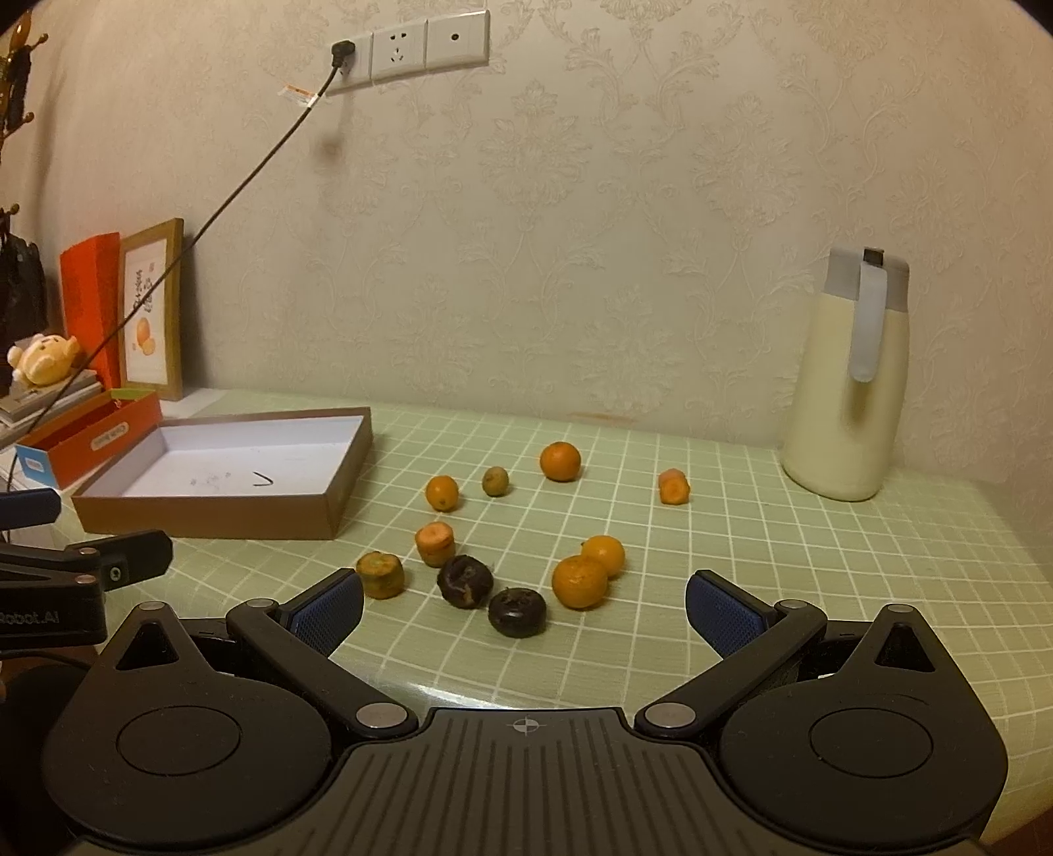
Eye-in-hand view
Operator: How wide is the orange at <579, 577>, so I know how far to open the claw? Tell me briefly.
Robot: 0.040 meters, roughly.
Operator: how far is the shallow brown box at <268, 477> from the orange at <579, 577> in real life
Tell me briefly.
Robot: About 0.378 meters, straight-line.
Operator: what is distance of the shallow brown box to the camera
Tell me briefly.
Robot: Around 0.507 meters.
